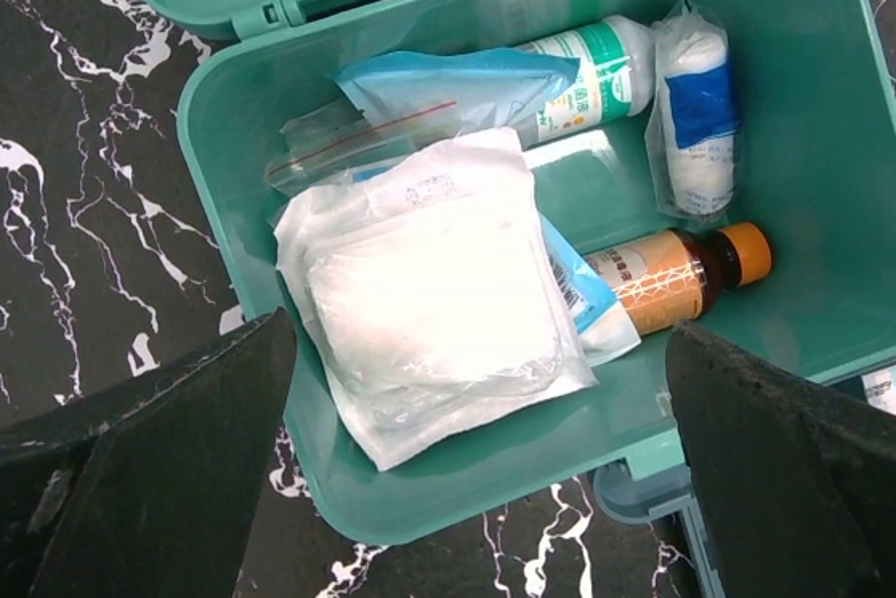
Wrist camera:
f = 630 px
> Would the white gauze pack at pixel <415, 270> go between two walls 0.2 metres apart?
yes
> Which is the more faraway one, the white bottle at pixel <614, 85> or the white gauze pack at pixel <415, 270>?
The white bottle is further away.
